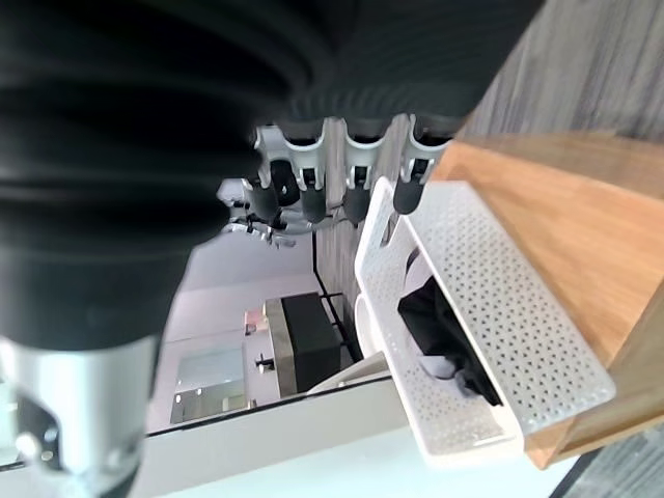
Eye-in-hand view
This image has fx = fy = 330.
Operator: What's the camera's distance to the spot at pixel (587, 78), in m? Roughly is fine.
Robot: 0.59
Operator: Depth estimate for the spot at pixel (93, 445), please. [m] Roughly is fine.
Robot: 0.07
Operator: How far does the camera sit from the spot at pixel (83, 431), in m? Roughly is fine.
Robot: 0.07
